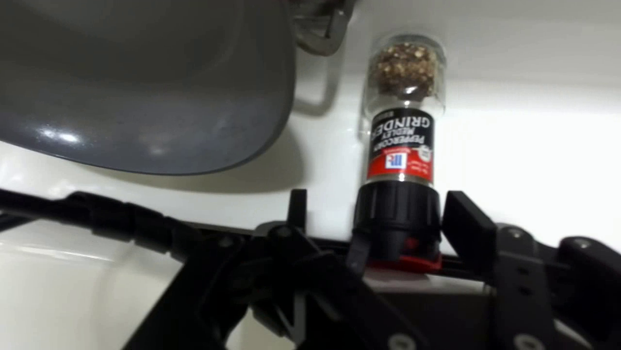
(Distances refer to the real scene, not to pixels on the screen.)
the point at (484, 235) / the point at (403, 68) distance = 98 millimeters.
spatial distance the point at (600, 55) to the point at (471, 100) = 66 millimeters.
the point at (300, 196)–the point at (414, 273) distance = 61 millimeters.
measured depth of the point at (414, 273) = 157 millimeters.
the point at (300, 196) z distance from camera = 153 millimeters.
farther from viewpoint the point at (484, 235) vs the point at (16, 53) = The point at (16, 53).
